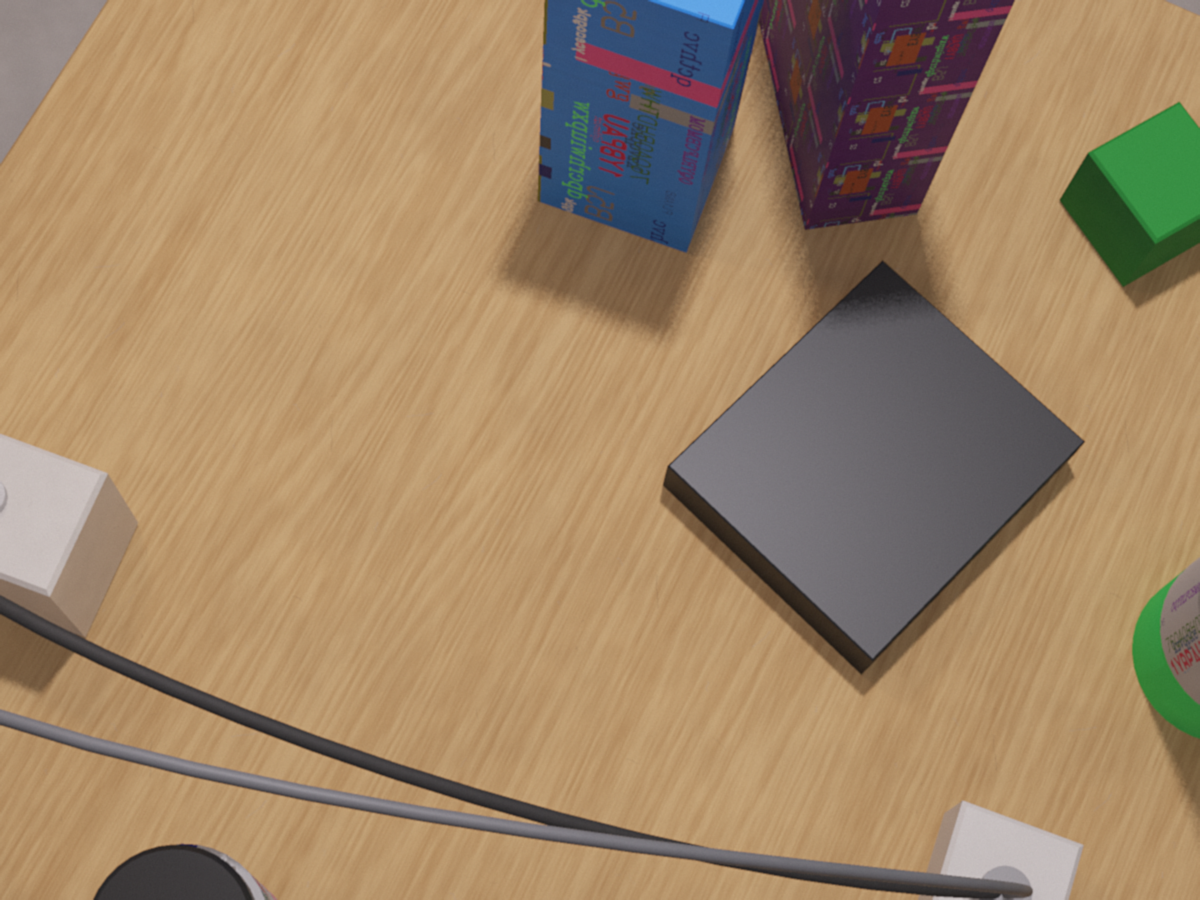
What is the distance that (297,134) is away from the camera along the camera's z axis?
92.9 centimetres

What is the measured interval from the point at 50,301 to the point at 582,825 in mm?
382

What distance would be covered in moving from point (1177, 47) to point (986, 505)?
0.889 feet

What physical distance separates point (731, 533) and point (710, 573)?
0.026 meters

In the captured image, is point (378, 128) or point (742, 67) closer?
point (742, 67)

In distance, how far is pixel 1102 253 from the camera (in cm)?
92.2

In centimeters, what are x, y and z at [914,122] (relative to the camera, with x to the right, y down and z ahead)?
(13.2, -13.8, 83.5)

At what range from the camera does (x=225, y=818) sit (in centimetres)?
82.7

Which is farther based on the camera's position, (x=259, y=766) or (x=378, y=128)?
(x=378, y=128)

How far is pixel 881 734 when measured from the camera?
2.791ft

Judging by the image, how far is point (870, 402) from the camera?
86.8 centimetres

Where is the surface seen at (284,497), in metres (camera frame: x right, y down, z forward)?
(-0.139, 0.021, 0.872)

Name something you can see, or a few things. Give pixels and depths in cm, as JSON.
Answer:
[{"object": "box", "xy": [871, 465], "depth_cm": 85.9}]

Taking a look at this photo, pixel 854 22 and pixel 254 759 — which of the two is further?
pixel 254 759

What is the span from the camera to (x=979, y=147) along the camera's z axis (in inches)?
37.11

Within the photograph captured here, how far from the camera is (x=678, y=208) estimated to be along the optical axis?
87.8 centimetres

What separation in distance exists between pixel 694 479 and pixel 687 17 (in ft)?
0.691

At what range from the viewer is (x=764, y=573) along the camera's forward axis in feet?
2.819
